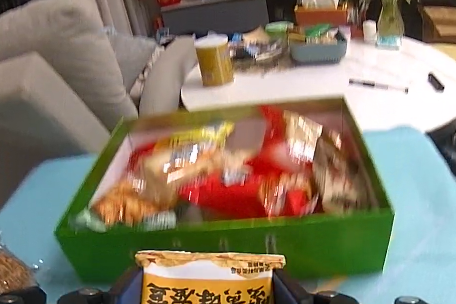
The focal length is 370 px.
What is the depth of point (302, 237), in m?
0.26
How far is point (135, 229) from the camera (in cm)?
27.9
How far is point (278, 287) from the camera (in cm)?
11.9
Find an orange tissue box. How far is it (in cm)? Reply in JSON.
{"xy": [320, 13], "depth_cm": 104.7}
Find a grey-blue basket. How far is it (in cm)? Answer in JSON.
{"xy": [318, 50], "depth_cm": 88.7}
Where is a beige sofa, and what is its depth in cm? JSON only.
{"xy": [4, 95], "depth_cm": 44.7}
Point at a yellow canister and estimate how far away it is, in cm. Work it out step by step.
Pixel: (214, 60)
Edge pixels: (198, 63), (230, 57)
Apparent size = √((230 − 198)² + (63 − 57)²) = 33 px
True size ≈ 7.9 cm
Depth = focal length × true size ÷ apparent size = 370 × 7.9 ÷ 33 = 88.6 cm
